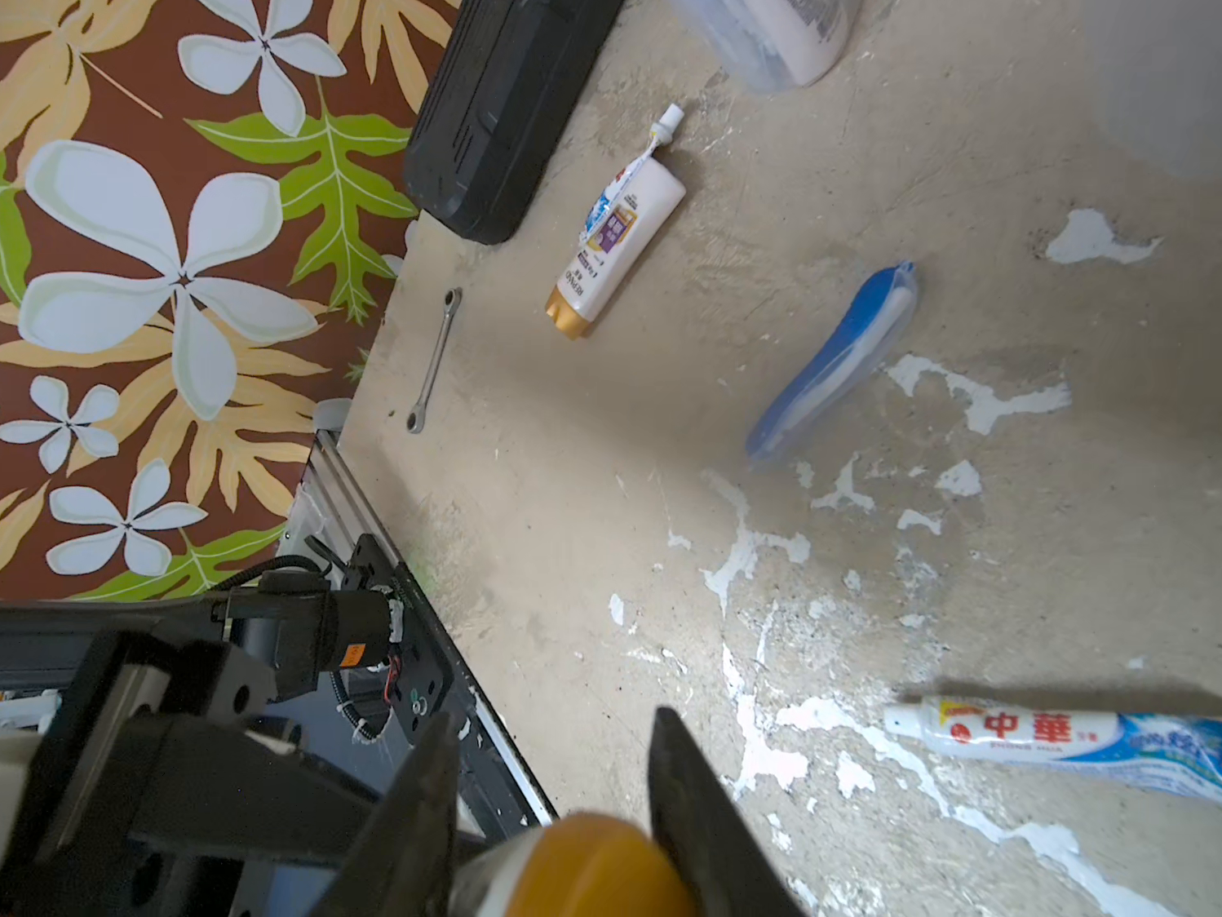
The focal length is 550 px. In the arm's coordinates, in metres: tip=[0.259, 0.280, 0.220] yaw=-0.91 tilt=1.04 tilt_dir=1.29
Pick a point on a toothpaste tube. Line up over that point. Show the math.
Toothpaste tube: pixel (1074, 744)
Going straight down, the gripper lands at: (894, 672)
Error right in the image ≈ 0.055 m
Error up in the image ≈ -0.016 m
Image right, in the arm's axes = (cos(yaw), sin(yaw)) = (cos(-0.91), sin(-0.91)) = (0.614, -0.790)
Image up, in the arm's axes = (-sin(yaw), cos(yaw)) = (0.790, 0.614)
Move = error right · image right + error up · image up = 0.055 · (0.614, -0.790) + (-0.016) · (0.790, 0.614) = (0.021, -0.053) m
New position = tip + move = (0.259, 0.280) + (0.021, -0.053) = (0.280, 0.227) m
Length of the move = √(0.021² + (-0.053)²) = 0.057 m
Lined up before moving (within 0.02 m)? 0.057 ≥ 0.02, so no
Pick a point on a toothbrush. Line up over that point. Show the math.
Toothbrush: pixel (836, 355)
Going straight down, the gripper lands at: (894, 672)
Error right in the image ≈ 0.001 m
Error up in the image ≈ 0.131 m
Image right, in the arm's axes = (cos(yaw), sin(yaw)) = (cos(-0.91), sin(-0.91)) = (0.614, -0.790)
Image up, in the arm's axes = (-sin(yaw), cos(yaw)) = (0.790, 0.614)
Move = error right · image right + error up · image up = 0.001 · (0.614, -0.790) + 0.131 · (0.790, 0.614) = (0.104, 0.080) m
New position = tip + move = (0.259, 0.280) + (0.104, 0.080) = (0.363, 0.360) m
Length of the move = √(0.104² + 0.080²) = 0.131 m
Lined up before moving (within 0.02 m)? 0.131 ≥ 0.02, so no
